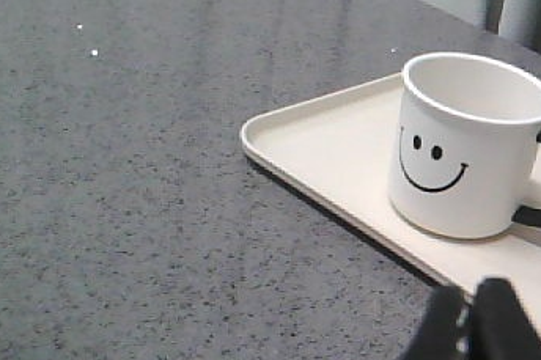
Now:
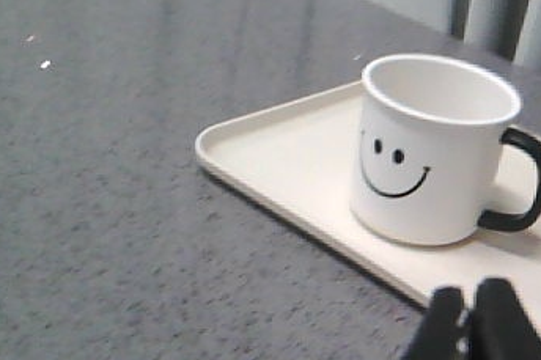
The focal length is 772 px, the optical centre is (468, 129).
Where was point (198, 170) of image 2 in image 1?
[243, 159]
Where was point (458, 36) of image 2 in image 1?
[492, 30]
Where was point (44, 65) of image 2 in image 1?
[94, 52]
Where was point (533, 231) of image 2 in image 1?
out of view
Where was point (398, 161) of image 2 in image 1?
[436, 157]
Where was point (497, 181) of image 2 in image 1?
[532, 177]
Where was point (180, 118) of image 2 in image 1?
[224, 108]
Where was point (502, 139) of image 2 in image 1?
[538, 138]
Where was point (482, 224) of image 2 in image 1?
[517, 219]
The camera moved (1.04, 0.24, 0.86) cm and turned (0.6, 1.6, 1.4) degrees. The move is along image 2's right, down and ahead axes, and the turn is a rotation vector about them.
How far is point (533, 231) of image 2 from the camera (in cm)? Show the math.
Match in image 1: out of view, so can't triangulate
Depth by eye ≈ 49.1 cm
